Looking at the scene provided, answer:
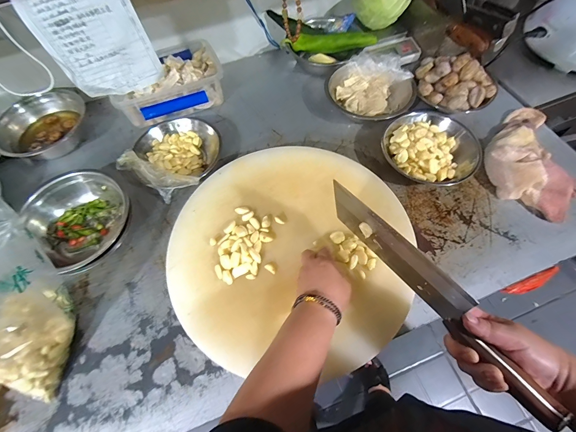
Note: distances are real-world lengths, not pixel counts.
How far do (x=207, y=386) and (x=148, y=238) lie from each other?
29.0 cm

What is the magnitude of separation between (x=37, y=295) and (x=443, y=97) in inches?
33.68

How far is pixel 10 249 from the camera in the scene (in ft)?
1.18

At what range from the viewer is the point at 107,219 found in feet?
1.87

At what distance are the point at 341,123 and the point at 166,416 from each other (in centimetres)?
65.5

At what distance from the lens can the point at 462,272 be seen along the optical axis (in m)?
0.50

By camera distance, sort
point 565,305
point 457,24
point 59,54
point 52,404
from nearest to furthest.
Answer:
point 59,54
point 52,404
point 457,24
point 565,305

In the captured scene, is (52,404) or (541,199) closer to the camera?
(52,404)

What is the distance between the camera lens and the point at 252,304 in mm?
442

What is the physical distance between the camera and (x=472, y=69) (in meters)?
0.62

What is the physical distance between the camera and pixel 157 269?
1.725 feet

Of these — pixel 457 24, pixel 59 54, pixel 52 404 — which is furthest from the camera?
pixel 457 24

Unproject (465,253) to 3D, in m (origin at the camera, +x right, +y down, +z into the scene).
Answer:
(0.326, 0.069, 0.517)

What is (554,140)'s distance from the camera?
2.090 ft

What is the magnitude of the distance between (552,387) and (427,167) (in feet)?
1.26

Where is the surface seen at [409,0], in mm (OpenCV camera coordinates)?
(300, -531, 698)

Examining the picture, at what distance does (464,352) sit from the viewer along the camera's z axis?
0.31 m

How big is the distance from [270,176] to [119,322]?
369 mm

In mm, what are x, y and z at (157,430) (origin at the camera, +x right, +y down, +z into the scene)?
(-192, 315, 416)

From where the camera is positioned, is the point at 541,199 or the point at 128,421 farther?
the point at 541,199

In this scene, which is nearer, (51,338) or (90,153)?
(51,338)

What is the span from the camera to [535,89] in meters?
0.84

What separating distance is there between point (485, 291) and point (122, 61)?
703 millimetres
